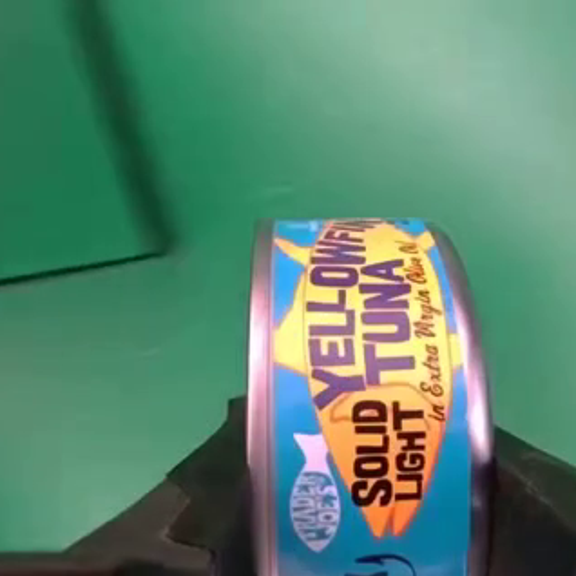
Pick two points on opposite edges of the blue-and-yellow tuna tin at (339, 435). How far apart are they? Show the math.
True span ≈ 3.3 cm
Edge pixels: (249, 435), (489, 435)
Span in the image = 489 − 249 = 240 px
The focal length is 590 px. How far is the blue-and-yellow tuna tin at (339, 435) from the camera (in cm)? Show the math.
Distance from the camera = focal length × true span ÷ span in the image = 590 × 3.3 ÷ 240 = 8.1 cm
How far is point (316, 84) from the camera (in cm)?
20.3
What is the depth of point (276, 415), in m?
0.079
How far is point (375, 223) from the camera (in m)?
0.101
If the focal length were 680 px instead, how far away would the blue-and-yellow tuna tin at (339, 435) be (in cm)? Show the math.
Distance from the camera = focal length × true span ÷ span in the image = 680 × 3.3 ÷ 240 = 9.3 cm
